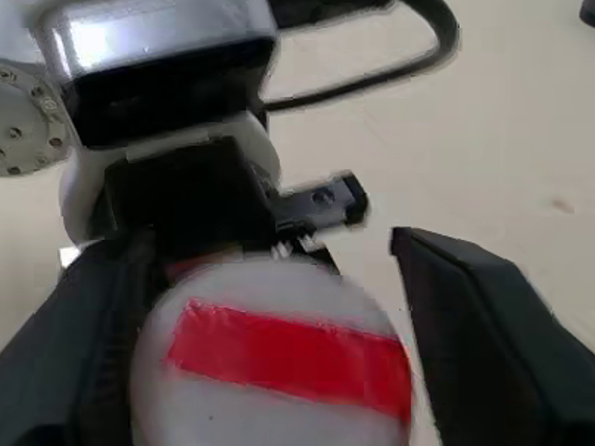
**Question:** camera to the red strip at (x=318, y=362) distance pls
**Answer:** 7.8 centimeters

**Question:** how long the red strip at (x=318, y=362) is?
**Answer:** 3.3 centimeters

